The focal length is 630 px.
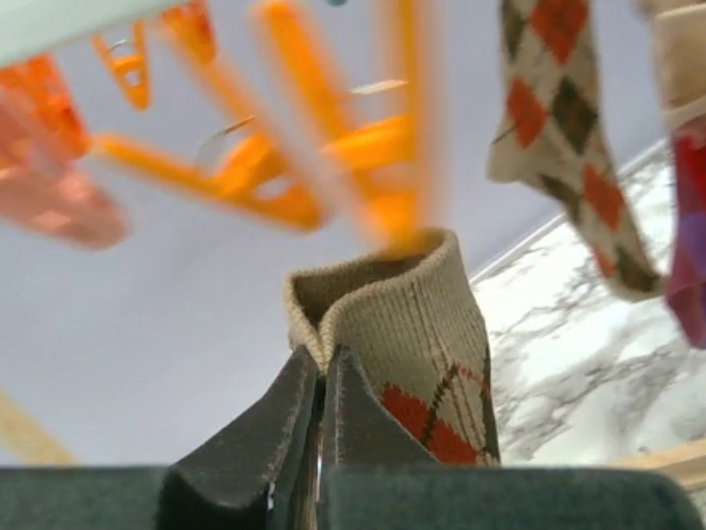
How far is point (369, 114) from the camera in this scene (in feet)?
2.00

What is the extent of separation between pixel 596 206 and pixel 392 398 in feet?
0.96

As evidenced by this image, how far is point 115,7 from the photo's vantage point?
0.11m

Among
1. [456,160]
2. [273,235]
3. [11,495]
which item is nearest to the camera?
[11,495]

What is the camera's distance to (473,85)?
0.66m

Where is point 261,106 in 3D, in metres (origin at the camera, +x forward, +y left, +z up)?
(0.563, 0.082, 0.142)

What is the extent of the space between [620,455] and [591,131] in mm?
262

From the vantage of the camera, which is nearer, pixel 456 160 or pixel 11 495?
pixel 11 495

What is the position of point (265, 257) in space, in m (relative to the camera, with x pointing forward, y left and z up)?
(0.631, 0.087, 0.007)

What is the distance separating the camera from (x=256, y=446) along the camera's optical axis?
0.281 ft

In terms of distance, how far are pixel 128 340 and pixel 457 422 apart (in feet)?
1.66

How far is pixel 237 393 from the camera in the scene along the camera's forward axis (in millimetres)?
684

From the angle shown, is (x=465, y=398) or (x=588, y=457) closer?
(x=465, y=398)

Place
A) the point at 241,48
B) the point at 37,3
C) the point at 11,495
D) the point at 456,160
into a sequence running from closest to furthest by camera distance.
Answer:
the point at 11,495 < the point at 37,3 < the point at 241,48 < the point at 456,160

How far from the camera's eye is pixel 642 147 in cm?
79.3

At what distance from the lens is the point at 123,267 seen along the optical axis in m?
0.57

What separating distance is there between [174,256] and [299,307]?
46.6 centimetres

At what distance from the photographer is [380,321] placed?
0.15 m

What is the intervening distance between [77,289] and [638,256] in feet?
1.50

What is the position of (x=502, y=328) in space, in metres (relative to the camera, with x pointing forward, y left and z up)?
(0.653, -0.156, -0.066)

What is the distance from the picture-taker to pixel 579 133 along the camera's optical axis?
15.03 inches

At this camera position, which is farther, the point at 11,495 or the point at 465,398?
the point at 465,398

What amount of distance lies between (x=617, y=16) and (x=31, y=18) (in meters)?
0.72
